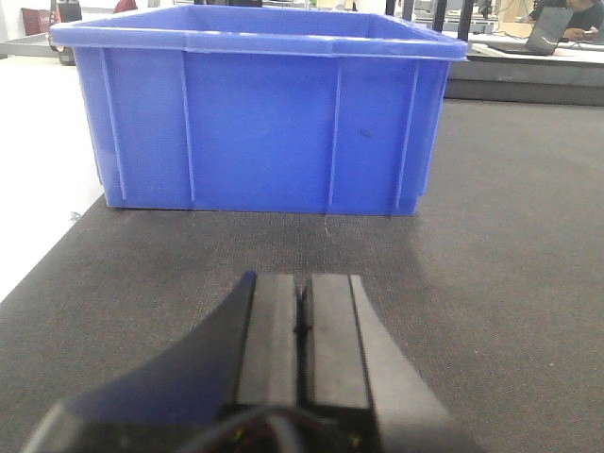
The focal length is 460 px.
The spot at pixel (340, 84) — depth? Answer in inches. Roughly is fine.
16
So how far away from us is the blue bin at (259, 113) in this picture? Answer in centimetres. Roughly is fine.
42
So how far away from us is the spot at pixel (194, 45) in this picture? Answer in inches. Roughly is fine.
15
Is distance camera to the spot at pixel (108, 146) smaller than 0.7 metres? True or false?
True.
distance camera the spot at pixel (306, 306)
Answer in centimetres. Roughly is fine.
10
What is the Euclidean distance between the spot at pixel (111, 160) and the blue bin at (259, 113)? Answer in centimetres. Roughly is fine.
15
